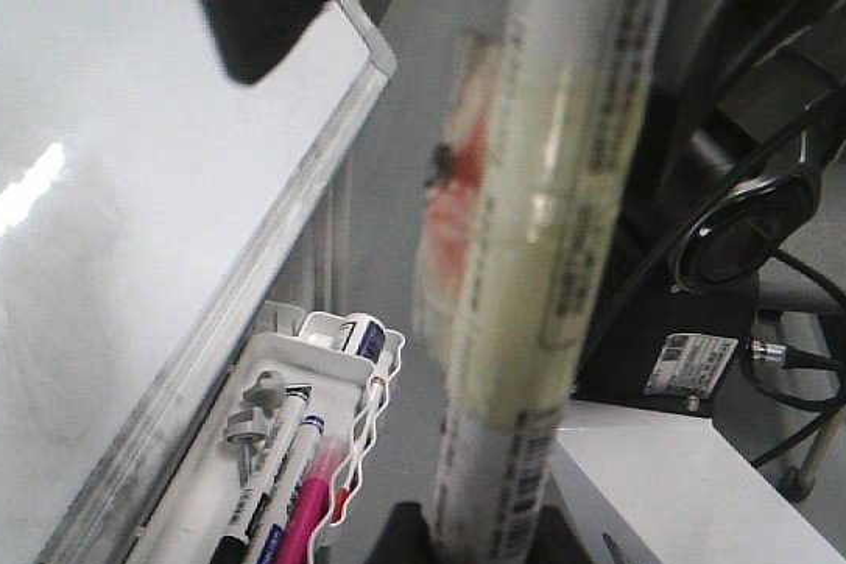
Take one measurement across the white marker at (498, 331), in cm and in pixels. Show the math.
Real span ~ 1.4 cm
Edges: (453, 321), (582, 351)
Apparent span = sqrt((582 - 453)**2 + (351 - 321)**2) = 132 px
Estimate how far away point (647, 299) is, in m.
0.402
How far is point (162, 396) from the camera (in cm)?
28.0
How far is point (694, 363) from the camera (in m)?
0.439
